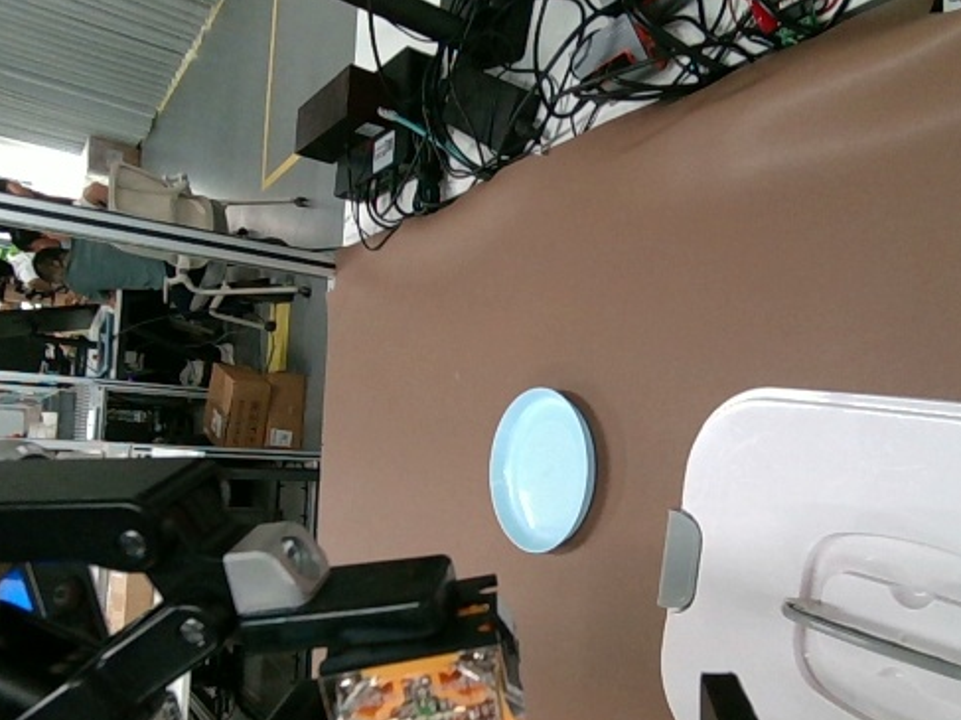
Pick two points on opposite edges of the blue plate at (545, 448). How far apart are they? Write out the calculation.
Physical size ≈ 18.0 cm
Edge pixels: (542, 389), (542, 551)
Size in the image = 551 - 389 = 162 px
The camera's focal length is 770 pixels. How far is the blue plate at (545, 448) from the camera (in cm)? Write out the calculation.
Depth = focal length · physical size / size in the image = 770 · 18.0 / 162 = 85.6 cm
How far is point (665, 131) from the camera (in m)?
0.758
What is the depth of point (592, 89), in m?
0.836
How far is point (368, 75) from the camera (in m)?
1.175
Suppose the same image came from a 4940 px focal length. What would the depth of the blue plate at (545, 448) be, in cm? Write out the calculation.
Depth = focal length · physical size / size in the image = 4940 · 18.0 / 162 = 548.9 cm
